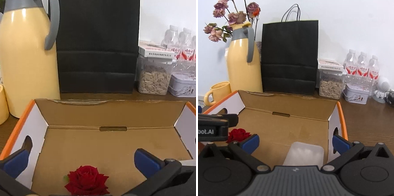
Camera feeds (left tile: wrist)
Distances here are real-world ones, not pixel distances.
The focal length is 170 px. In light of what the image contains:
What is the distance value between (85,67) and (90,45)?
0.065 meters

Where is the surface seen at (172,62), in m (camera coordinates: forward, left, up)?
(0.451, -0.219, 0.105)

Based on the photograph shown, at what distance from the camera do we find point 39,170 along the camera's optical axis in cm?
24.0

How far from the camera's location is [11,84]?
1.085ft

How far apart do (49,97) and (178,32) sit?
1.697ft

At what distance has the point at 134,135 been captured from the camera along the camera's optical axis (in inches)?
13.13

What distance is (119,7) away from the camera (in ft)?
1.324

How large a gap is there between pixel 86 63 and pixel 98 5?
0.170 m

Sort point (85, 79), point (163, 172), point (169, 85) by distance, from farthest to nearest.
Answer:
point (169, 85)
point (85, 79)
point (163, 172)

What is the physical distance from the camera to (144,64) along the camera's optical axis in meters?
0.468

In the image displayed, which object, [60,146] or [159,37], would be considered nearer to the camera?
[60,146]

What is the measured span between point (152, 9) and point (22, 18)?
0.439 m

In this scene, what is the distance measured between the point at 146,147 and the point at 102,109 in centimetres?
11.6

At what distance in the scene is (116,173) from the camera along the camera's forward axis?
9.86 inches

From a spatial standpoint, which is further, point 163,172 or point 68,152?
point 68,152

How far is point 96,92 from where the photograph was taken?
20.08 inches

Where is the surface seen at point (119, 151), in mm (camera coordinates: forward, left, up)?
(294, -42, -97)

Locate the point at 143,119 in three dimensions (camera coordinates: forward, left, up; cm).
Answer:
(34.4, -9.7, -4.5)

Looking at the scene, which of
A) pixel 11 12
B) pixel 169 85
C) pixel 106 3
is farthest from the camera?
pixel 169 85

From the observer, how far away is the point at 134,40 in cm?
44.3

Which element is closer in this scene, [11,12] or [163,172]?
[163,172]

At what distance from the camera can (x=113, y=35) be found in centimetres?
44.0

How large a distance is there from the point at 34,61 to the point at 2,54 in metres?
0.076
